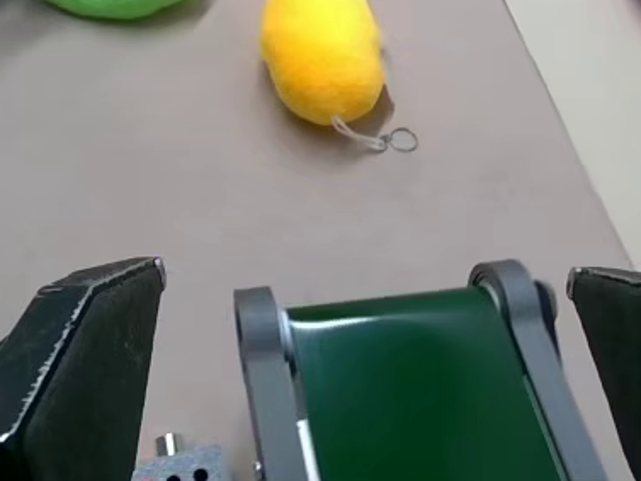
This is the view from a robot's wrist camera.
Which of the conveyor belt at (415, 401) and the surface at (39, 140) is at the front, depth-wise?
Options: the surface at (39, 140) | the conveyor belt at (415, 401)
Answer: the conveyor belt at (415, 401)
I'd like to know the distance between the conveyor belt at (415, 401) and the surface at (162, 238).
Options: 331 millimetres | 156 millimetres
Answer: 156 millimetres
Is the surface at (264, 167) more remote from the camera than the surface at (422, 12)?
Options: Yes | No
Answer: No
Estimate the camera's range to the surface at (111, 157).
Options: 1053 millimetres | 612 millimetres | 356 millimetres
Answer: 356 millimetres
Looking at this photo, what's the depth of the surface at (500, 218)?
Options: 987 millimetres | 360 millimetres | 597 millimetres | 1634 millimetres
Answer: 360 millimetres
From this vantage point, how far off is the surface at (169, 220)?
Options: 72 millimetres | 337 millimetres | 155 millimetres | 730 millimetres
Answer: 337 millimetres
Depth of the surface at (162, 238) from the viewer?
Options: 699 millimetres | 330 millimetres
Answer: 330 millimetres
